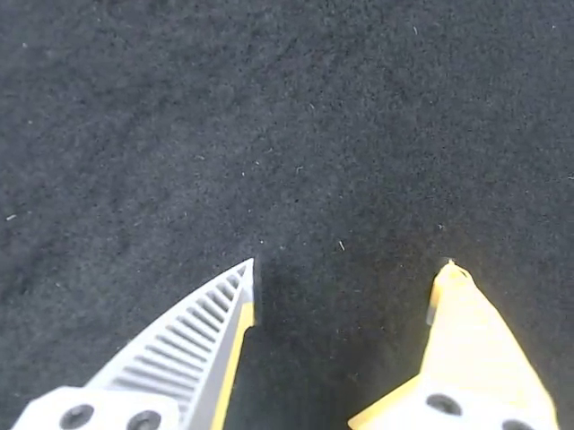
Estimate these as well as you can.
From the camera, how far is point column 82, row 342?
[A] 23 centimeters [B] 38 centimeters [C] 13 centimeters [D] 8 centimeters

[C] 13 centimeters

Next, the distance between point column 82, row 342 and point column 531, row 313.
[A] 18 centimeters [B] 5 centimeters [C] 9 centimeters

[A] 18 centimeters

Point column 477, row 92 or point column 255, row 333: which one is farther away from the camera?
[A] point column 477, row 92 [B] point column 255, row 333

[A] point column 477, row 92

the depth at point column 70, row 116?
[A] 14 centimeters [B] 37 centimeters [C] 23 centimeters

[A] 14 centimeters

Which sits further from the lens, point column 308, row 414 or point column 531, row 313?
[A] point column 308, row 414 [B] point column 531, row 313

[B] point column 531, row 313

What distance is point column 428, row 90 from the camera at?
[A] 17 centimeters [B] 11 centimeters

[A] 17 centimeters

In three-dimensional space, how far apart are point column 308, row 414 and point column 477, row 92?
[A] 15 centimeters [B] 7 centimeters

[A] 15 centimeters

